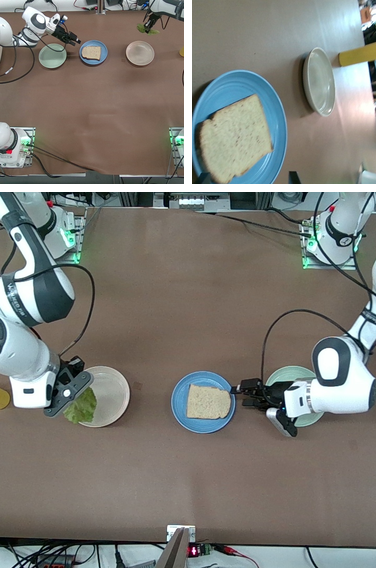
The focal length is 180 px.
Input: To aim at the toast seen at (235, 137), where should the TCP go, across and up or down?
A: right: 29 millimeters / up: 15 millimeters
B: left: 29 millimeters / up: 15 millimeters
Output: B
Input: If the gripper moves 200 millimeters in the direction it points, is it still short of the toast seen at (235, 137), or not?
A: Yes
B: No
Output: B
